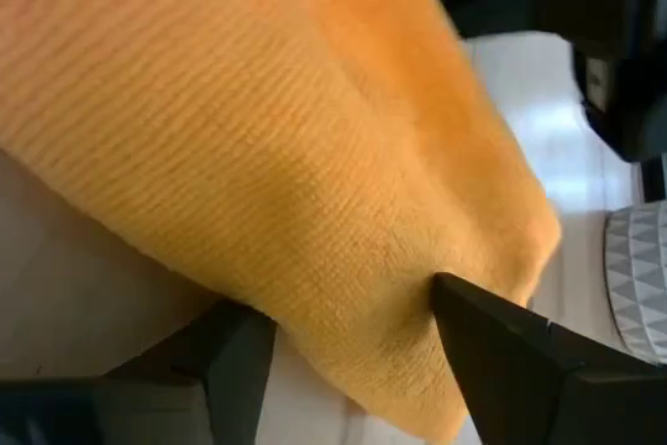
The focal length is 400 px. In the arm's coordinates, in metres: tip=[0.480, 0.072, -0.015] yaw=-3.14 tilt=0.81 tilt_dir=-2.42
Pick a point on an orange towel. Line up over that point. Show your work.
Orange towel: pixel (353, 284)
Spot straight below the gripper: (365, 291)
Error right in the picture: about -0.013 m
Error up in the picture: about 0.002 m
Picture right, in the arm's axes = (cos(yaw), sin(yaw)) = (cos(-3.14), sin(-3.14)) = (-1.000, -0.002)
Picture up, in the arm's axes = (-sin(yaw), cos(yaw)) = (0.002, -1.000)
Move = error right * picture right + error up * picture up = -0.013 * (-1.000, -0.002) + 0.002 * (0.002, -1.000) = (0.013, -0.002) m
Target = tip + move = (0.480, 0.072) + (0.013, -0.002) = (0.493, 0.070) m
Distance to move = sqrt(0.013^2 + (-0.002)^2) = 0.013 m
Already lined up (within 0.02 m)? 0.013 < 0.02, so yes
